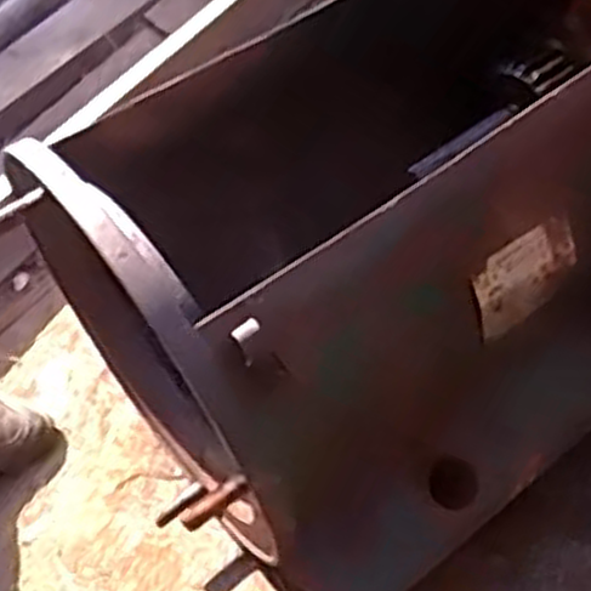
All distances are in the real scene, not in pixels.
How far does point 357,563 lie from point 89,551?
315 mm

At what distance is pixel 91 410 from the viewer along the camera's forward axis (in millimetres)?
1029

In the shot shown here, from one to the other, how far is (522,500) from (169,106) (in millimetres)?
480

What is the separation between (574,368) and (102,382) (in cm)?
52.9

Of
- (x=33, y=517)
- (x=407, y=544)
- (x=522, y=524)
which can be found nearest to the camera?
(x=407, y=544)

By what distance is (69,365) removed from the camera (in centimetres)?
108.0

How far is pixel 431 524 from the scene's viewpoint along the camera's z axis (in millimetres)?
742

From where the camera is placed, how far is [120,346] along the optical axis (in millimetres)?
892

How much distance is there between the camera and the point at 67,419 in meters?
1.028

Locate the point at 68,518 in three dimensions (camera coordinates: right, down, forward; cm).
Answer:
(-22.4, 22.1, 94.5)

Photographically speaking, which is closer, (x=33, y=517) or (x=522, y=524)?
(x=522, y=524)

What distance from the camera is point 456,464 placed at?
750 mm

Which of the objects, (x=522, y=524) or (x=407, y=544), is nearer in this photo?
(x=407, y=544)

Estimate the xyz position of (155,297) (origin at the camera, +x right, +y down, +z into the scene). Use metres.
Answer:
(-0.087, 0.001, 0.589)

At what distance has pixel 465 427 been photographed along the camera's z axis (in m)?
0.751

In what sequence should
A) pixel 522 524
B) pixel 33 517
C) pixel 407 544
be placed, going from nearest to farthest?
pixel 407 544, pixel 522 524, pixel 33 517

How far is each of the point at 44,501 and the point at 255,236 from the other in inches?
13.73

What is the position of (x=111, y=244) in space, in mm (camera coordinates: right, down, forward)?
(-115, -32, 591)

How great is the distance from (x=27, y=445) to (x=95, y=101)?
601 millimetres

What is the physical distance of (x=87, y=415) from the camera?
1.025 m

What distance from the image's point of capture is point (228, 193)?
0.881 meters

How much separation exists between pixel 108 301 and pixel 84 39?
2.560 feet
